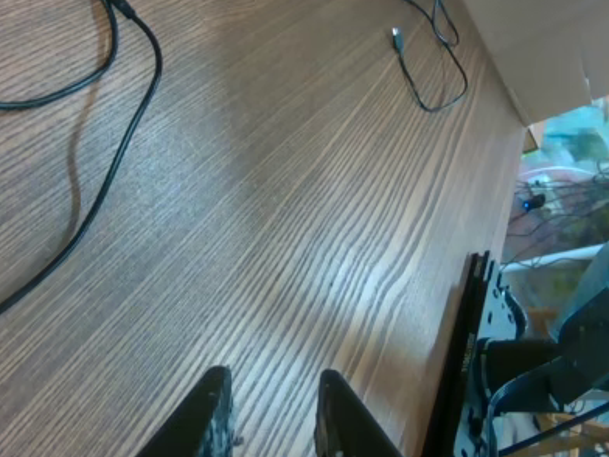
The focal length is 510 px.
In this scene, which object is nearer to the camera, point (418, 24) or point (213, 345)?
point (213, 345)

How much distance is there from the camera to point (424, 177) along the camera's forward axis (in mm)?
534

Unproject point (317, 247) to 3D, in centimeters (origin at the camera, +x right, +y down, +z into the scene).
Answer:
(0.9, 1.4, 37.6)

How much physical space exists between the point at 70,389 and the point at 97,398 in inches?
0.54

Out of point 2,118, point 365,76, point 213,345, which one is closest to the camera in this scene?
point 2,118

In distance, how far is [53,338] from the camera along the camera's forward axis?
0.730 feet

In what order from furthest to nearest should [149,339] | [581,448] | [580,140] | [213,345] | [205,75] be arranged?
[580,140] > [581,448] > [205,75] > [213,345] > [149,339]

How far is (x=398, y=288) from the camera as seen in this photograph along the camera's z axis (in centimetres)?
44.5

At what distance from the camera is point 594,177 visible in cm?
231.3

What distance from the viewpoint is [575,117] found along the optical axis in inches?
87.36

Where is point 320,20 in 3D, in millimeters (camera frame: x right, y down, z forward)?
(14, -190, 455)

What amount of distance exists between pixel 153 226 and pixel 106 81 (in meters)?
0.085

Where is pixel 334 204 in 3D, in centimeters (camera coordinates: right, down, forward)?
(2.4, -2.0, 40.5)

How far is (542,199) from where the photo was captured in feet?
8.134

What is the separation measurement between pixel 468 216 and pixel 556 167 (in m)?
2.049

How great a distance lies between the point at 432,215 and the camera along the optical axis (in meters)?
0.526

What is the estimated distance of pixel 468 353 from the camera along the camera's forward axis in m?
0.463

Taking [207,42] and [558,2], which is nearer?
[207,42]

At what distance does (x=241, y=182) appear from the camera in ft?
1.092

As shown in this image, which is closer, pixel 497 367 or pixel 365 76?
pixel 497 367

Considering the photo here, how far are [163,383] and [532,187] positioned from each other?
2.525 metres

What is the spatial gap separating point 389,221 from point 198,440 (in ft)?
1.336

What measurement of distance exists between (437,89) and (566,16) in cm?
28.9
